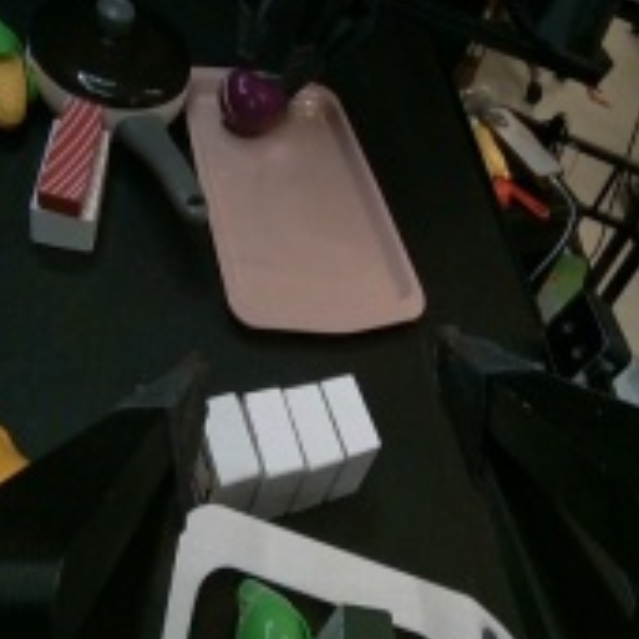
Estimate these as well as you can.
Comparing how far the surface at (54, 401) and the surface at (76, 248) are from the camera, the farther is the surface at (76, 248).
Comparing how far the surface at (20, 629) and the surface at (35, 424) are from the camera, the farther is the surface at (35, 424).
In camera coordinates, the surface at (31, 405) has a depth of 28.9 centimeters.
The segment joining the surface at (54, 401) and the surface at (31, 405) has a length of 1.0 centimeters.
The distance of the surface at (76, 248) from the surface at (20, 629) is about 30.2 centimeters.
